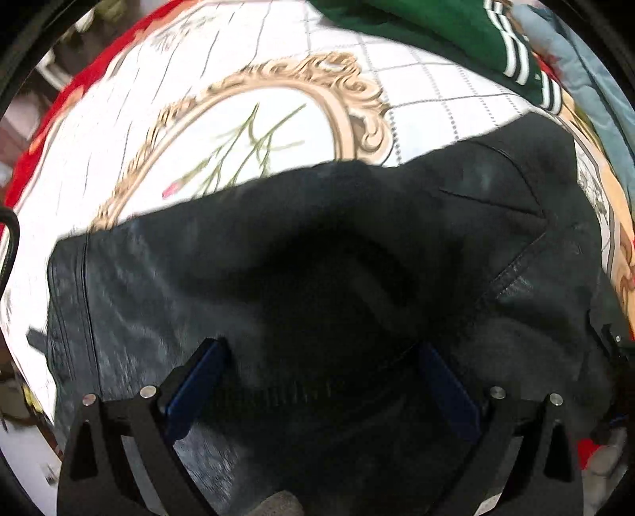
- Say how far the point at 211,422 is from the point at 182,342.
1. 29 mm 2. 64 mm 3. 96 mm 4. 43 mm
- 4
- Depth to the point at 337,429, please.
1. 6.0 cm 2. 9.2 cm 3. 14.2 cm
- 2
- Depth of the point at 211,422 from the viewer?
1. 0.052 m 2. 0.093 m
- 2
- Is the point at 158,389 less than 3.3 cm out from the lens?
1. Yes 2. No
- 2
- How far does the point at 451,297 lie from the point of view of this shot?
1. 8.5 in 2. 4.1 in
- 2
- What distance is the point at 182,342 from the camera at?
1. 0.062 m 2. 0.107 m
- 2
